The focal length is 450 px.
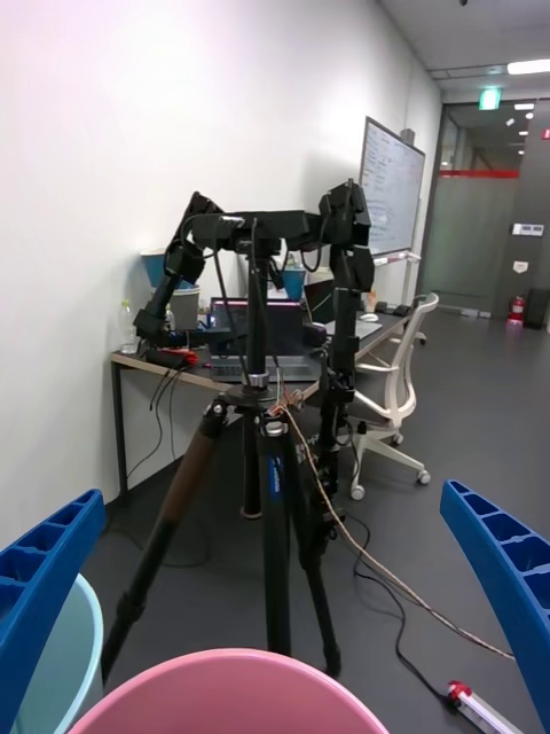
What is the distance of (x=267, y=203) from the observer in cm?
251.9

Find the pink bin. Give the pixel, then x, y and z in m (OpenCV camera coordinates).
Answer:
[230, 695], at (-0.021, 0.170, 0.233)

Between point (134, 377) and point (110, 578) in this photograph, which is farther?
point (134, 377)

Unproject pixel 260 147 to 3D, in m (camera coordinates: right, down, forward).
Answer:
(-0.049, -1.163, 2.336)

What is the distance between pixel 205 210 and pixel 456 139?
20.104ft

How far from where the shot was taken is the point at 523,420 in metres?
2.975

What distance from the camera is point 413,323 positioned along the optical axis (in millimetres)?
1897

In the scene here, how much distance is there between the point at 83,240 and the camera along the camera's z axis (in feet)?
5.018

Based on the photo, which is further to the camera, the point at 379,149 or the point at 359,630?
the point at 379,149

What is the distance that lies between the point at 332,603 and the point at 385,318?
1570 mm

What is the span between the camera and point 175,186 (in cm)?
186.1

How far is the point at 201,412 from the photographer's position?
91.97 inches

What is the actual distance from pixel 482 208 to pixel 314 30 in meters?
4.035

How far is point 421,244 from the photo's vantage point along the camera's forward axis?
6092 millimetres

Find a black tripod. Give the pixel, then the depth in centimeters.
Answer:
(270, 482), 69.6 centimeters

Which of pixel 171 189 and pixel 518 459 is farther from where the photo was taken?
pixel 518 459

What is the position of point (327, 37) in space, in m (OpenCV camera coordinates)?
(0.351, -2.052, 2.738)

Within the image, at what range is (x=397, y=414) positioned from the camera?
6.790 feet

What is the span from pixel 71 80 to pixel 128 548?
5.268 feet
